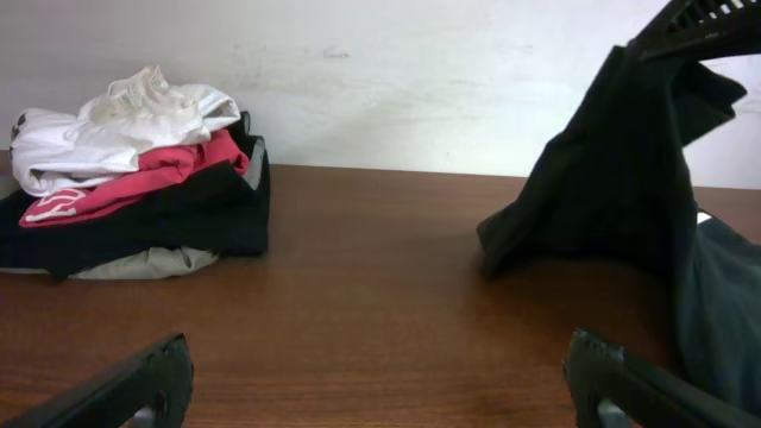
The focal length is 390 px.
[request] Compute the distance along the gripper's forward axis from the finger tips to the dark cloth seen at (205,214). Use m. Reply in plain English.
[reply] About 0.281 m along the axis.
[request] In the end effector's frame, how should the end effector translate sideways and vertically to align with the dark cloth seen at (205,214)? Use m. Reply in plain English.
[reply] Move 0.180 m to the left and 0.100 m down.
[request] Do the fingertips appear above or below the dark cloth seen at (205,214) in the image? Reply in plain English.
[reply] The fingertips appear below the dark cloth seen at (205,214) in the image.
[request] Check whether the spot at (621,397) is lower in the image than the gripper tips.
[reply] Yes.
